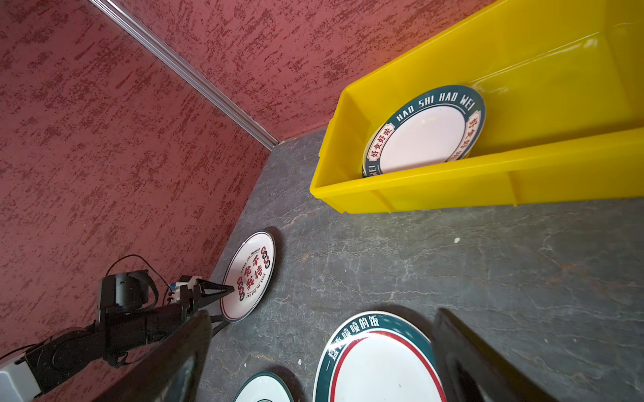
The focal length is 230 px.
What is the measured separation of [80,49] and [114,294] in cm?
57.9

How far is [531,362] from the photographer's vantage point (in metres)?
0.20

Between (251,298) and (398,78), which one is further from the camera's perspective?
(251,298)

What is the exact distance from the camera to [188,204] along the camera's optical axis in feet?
2.31

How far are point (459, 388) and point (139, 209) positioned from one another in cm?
77.9

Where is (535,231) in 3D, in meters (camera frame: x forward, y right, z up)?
(0.243, 0.225, -0.030)

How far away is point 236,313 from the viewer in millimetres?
509

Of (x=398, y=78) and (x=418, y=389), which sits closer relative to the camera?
(x=418, y=389)

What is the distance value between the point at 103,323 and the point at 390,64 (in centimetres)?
62.4

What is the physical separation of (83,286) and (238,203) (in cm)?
43.6

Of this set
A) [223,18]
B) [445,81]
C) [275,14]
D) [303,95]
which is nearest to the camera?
[445,81]

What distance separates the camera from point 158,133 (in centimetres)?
65.4

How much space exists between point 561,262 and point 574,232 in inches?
1.22

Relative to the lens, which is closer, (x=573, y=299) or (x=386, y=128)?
(x=573, y=299)

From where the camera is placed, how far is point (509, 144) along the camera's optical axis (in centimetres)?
29.3

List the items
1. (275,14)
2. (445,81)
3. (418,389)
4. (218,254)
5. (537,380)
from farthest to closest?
(218,254)
(275,14)
(445,81)
(418,389)
(537,380)

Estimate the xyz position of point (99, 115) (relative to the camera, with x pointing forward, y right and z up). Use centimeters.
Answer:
(56.6, -57.4, 20.6)

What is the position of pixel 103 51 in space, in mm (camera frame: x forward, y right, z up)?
(571, -572, 364)

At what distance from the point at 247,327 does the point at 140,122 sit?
59.7 centimetres

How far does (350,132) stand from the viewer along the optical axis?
1.495ft

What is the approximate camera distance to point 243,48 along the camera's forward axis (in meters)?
0.55

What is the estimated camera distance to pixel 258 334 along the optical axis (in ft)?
1.45

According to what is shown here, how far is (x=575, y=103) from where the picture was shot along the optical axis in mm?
266
